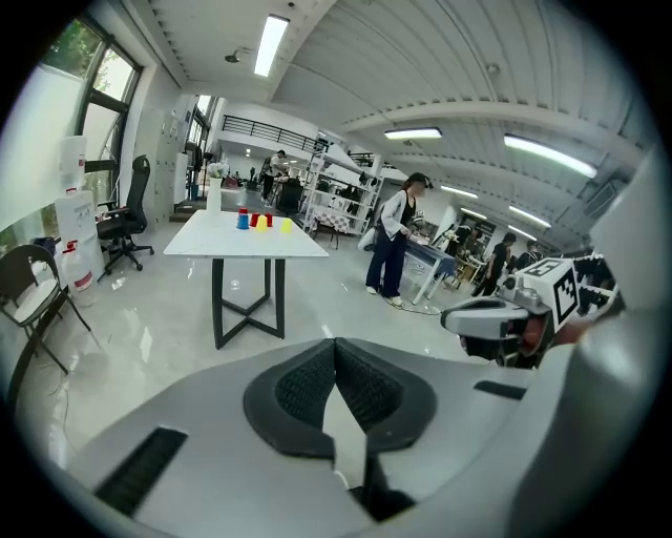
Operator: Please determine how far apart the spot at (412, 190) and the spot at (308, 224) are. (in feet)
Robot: 8.5 feet
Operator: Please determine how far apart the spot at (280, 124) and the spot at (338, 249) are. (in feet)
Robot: 24.5 feet
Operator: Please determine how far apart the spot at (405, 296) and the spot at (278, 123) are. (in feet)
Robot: 29.4 feet
